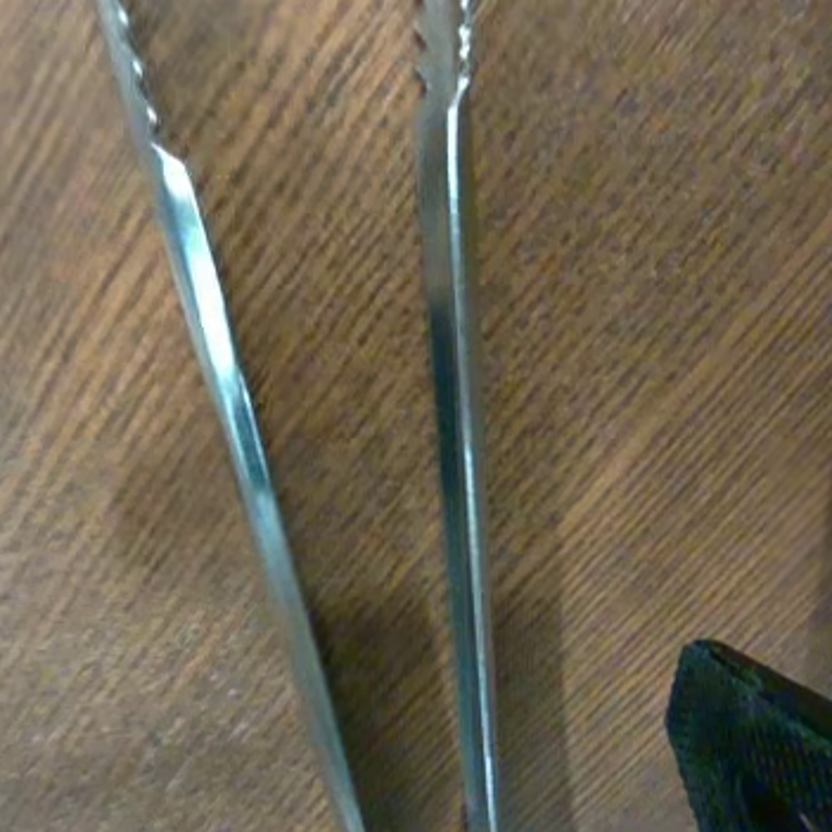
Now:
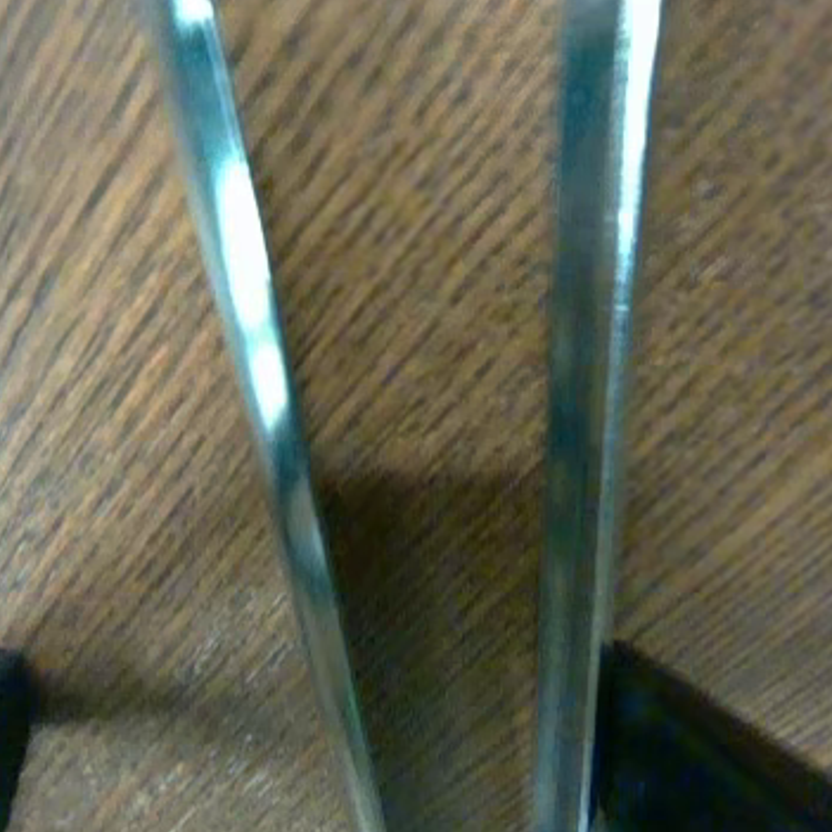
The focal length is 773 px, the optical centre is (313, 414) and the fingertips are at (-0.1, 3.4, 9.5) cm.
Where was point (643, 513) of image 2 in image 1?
[514, 489]
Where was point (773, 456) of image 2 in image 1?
[600, 441]
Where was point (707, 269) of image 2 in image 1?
[533, 312]
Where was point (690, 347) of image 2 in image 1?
[529, 366]
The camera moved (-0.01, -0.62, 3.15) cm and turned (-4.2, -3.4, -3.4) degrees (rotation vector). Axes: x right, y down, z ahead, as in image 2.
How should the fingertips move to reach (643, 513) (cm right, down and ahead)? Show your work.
Match in image 1: (514, 489)
Lens distortion: small
Corrected for the turn = (514, 489) rotated by (4.2, 3.4, 3.4) degrees = (559, 446)
Disparity in x = 559 - 643 = -84 px
Pixels from centre = 559 - 313 = 246 px
Depth = (focal length · move right - pixels from centre · move ahead) / disparity = (773 · (-0.01) - 246 · 3.15) / (-84) = (-7.73 - 774.9) / (-84) = -782.63 / (-84) = 9.3 cm
Right of the camera = (x - centre x) · depth / focal length = (643 - 313) · 9.3 / 773 = 4.0 cm
Down from the camera = (y - centre y) · depth / focal length = (513 - 414) · 9.3 / 773 = 1.2 cm
Offset = (right, down, depth) - fingertips = (4.0, 1.2, 9.3) - (-0.1, 3.4, 9.5) = (4.1, -2.2, -0.2) cm
Would closing now pinch that exact spot? no
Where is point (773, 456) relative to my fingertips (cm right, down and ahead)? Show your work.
Match in image 1: (600, 441)
Lens distortion: small
Corrected for the turn = (600, 441) rotated by (4.2, 3.4, 3.4) degrees = (653, 403)
Disparity in x = 653 - 773 = -120 px
Pixels from centre = 653 - 313 = 340 px
Depth = (focal length · move right - pixels from centre · move ahead) / disparity = (773 · (-0.01) - 340 · 3.15) / (-120) = (-7.73 - 1071) / (-120) = -1078.73 / (-120) = 9.0 cm
Right of the camera = (x - centre x) · depth / focal length = (773 - 313) · 9.0 / 773 = 5.4 cm
Down from the camera = (y - centre y) · depth / focal length = (456 - 414) · 9.0 / 773 = 0.5 cm
Offset = (right, down, depth) - fingertips = (5.4, 0.5, 9.0) - (-0.1, 3.4, 9.5) = (5.5, -2.9, -0.5) cm
Would closing now pinch that exact spot? no
